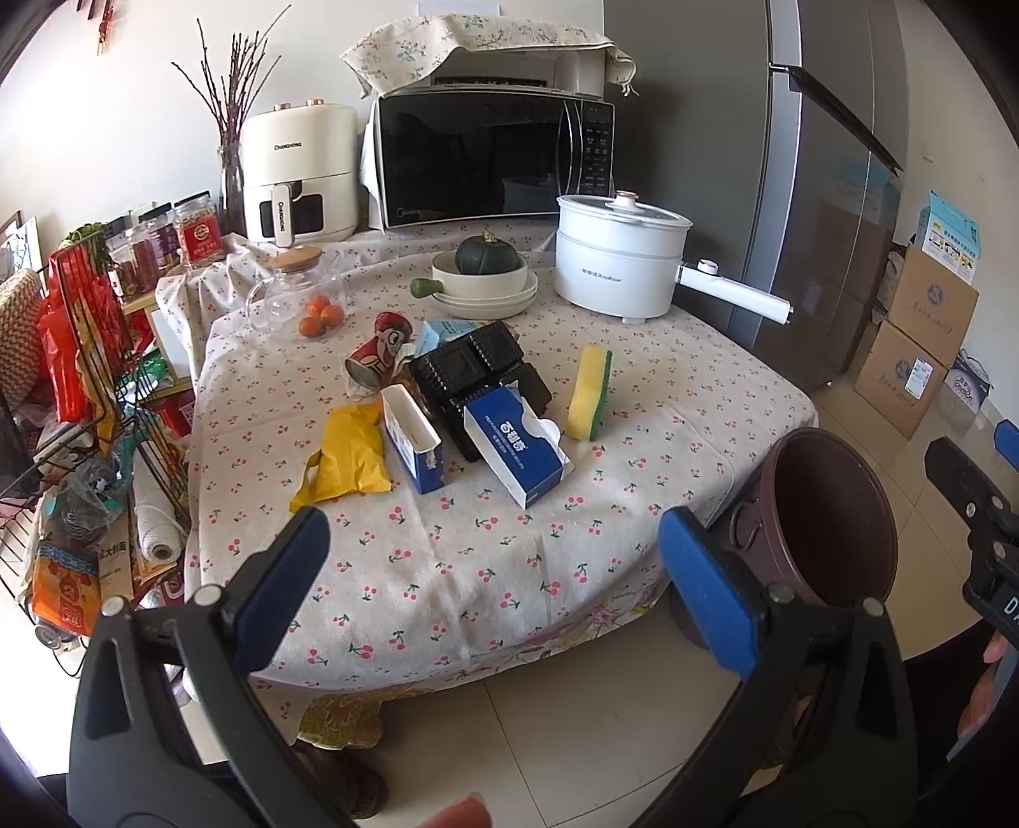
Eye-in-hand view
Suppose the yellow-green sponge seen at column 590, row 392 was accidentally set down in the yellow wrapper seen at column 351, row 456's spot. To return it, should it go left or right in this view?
Right.
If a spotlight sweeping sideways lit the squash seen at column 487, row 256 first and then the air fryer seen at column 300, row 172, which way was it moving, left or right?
Left.
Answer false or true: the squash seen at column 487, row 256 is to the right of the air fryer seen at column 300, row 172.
True.
